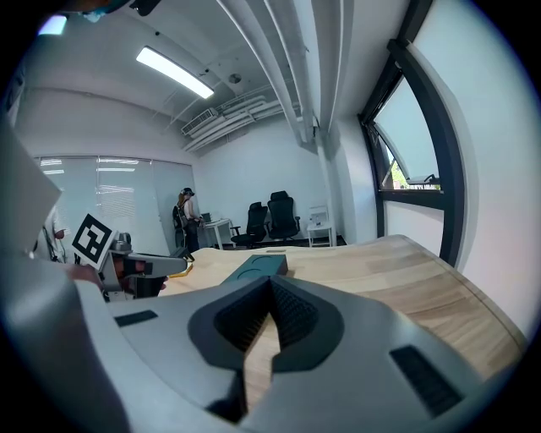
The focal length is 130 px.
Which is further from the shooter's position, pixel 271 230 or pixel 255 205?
pixel 255 205

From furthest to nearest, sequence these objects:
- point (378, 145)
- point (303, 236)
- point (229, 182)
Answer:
point (229, 182), point (303, 236), point (378, 145)

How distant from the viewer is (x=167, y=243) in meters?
2.29

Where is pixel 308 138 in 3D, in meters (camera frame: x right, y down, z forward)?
(0.668, -1.371, 2.072)

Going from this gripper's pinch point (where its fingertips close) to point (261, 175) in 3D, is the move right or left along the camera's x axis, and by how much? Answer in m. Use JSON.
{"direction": "left", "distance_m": 0.203}

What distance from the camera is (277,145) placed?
8.332ft

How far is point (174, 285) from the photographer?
46.3 centimetres

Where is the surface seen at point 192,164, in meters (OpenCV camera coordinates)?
(-2.169, -1.361, 3.067)

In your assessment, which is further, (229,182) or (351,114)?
(229,182)

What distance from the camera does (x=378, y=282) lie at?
28.1 cm

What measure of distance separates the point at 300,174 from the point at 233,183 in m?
1.56

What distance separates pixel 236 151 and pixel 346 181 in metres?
2.49

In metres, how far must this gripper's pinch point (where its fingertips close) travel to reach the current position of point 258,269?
0.33

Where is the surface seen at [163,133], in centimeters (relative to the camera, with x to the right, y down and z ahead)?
(-253.4, -190.3, 217.5)

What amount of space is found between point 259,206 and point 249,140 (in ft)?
5.12

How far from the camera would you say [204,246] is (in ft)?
10.60

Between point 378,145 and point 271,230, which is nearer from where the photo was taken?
point 378,145

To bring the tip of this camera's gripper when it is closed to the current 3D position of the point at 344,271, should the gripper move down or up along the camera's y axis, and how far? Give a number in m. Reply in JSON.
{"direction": "down", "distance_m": 0.148}

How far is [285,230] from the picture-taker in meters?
2.35

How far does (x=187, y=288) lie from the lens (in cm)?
44.0

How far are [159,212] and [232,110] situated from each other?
264.0 centimetres

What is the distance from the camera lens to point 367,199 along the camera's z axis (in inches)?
47.84

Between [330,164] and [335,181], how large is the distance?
0.36 m

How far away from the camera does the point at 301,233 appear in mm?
2670

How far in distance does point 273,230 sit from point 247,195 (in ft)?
3.42

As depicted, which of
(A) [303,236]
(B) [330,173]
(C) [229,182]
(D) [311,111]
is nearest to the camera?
(D) [311,111]

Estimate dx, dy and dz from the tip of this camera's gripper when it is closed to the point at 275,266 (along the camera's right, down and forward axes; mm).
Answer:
(23, 121, 295)
